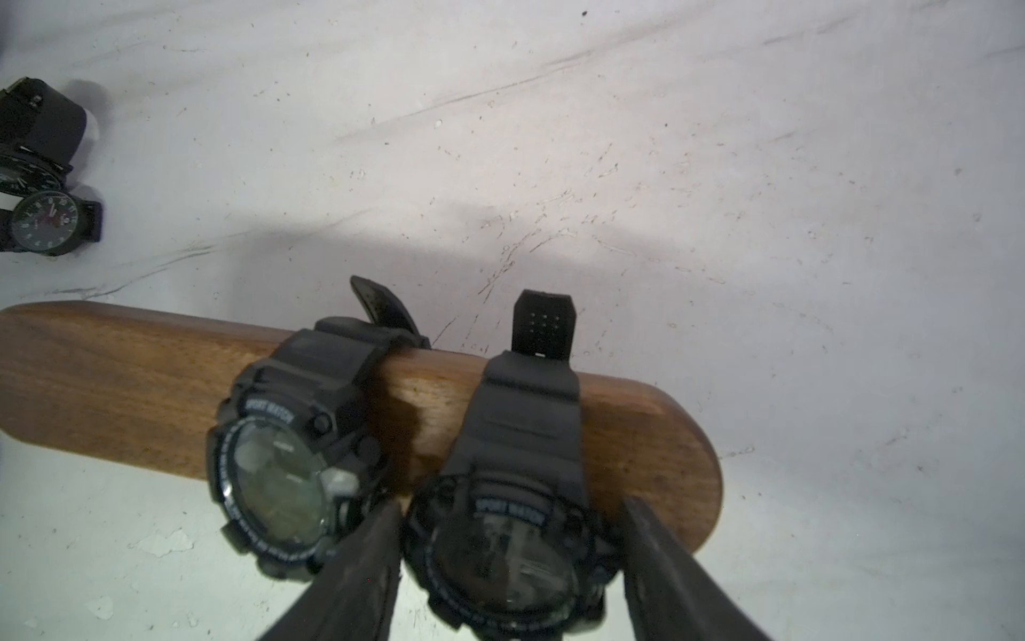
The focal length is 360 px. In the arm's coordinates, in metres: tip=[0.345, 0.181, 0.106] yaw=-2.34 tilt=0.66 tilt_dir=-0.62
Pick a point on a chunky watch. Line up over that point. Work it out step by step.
Chunky watch: pixel (500, 548)
Spot straight below the gripper: (508, 518)
Gap right in the picture ≈ -0.001 m
Gap up in the picture ≈ -0.002 m
Picture right, in the arm's axes = (cos(yaw), sin(yaw)) = (cos(-2.34), sin(-2.34)) = (-0.696, -0.718)
Picture up, in the arm's axes = (-sin(yaw), cos(yaw)) = (0.718, -0.696)
Move = gap right · picture right + gap up · picture up = -0.001 · (-0.696, -0.718) + (-0.002) · (0.718, -0.696) = (-0.001, 0.002) m
Goal = tip + move = (0.345, 0.181) + (-0.001, 0.002) = (0.344, 0.183) m
Distance to move = √((-0.001)² + 0.002²) = 0.002 m
Already lined up (within 0.02 m)? 0.002 < 0.02, so yes
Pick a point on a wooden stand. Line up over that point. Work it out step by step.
Wooden stand: pixel (140, 377)
Spot straight below the gripper: (508, 518)
Gap right in the picture ≈ -0.125 m
Gap up in the picture ≈ 0.033 m
Picture right, in the arm's axes = (cos(yaw), sin(yaw)) = (cos(-2.34), sin(-2.34)) = (-0.696, -0.718)
Picture up, in the arm's axes = (-sin(yaw), cos(yaw)) = (0.718, -0.696)
Move = gap right · picture right + gap up · picture up = -0.125 · (-0.696, -0.718) + 0.033 · (0.718, -0.696) = (0.111, 0.067) m
Goal = tip + move = (0.345, 0.181) + (0.111, 0.067) = (0.456, 0.248) m
Distance to move = √(0.111² + 0.067²) = 0.130 m
Already lined up (within 0.02 m)? 0.130 ≥ 0.02, so no
